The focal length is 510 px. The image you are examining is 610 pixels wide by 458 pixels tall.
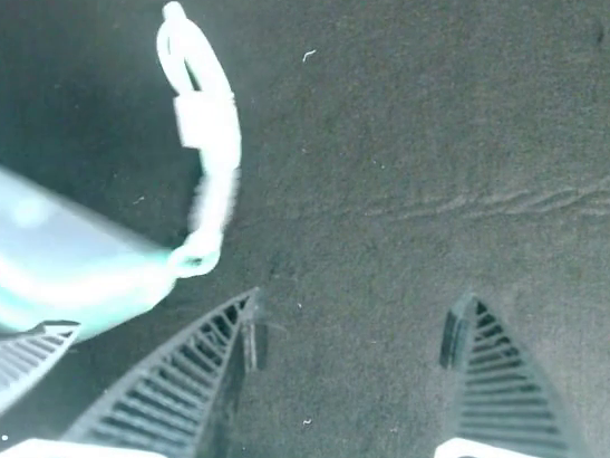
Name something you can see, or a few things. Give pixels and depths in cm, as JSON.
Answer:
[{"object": "strap", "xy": [203, 122], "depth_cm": 30.1}]

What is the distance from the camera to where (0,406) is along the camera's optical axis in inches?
6.14

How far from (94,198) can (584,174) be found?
28.4cm

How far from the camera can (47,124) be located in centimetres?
30.9

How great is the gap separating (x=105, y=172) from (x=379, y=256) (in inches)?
6.82

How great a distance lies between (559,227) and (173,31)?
0.820 feet

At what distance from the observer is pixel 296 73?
11.74 inches

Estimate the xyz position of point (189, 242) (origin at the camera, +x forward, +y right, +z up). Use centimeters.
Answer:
(30.0, -6.9, -0.8)

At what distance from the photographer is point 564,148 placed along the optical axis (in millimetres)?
288

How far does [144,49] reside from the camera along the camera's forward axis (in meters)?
0.30

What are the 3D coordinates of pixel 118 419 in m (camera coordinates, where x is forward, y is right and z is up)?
(0.088, -0.033, -0.033)

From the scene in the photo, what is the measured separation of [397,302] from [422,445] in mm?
81

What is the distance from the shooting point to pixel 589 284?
0.29 metres

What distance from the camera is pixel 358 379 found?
29.5 cm

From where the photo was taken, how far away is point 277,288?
298 mm

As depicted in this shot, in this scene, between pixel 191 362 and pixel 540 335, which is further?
pixel 540 335

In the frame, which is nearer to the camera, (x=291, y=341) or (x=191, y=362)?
(x=191, y=362)
